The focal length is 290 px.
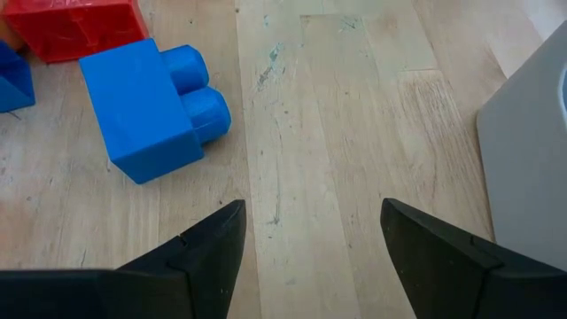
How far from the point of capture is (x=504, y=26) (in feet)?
0.736

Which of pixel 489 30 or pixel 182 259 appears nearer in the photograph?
pixel 182 259

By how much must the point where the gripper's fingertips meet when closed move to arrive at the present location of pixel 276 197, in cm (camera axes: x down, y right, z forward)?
(0.1, -1.5, 4.5)

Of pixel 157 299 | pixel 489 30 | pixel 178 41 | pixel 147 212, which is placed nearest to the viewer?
pixel 157 299

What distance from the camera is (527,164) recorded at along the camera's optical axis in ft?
0.447

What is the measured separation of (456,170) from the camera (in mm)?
170

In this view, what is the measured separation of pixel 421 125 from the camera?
18.0 cm

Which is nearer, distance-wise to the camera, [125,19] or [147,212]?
[147,212]

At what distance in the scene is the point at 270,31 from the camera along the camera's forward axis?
0.667ft

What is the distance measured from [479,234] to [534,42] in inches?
6.68

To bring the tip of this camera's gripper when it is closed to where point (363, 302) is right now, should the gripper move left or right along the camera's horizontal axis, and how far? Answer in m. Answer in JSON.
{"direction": "right", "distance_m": 0.027}

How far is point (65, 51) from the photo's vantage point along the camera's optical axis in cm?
17.3

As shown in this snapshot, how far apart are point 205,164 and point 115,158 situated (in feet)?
0.150

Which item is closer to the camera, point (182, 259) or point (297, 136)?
point (182, 259)

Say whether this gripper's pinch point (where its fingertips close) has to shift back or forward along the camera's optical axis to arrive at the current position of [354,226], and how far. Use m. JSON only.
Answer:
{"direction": "forward", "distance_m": 0.042}

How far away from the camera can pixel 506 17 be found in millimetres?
229

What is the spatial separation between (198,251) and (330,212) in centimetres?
9.9

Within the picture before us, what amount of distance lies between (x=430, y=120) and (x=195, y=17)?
0.176 meters

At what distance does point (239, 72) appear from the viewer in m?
0.186

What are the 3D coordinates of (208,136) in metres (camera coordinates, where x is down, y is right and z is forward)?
(-0.012, -0.039, 0.147)

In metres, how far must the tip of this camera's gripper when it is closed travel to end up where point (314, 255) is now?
0.045

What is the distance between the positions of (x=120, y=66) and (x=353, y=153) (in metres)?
0.133

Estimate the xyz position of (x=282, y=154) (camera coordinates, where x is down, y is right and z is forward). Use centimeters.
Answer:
(-0.3, -0.2, 16.5)

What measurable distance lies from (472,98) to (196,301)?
20.9 centimetres

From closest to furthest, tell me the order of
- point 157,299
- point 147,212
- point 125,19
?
1. point 157,299
2. point 147,212
3. point 125,19

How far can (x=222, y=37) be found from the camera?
0.198 meters

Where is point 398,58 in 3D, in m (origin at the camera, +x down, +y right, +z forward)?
(-0.073, 0.081, 0.202)
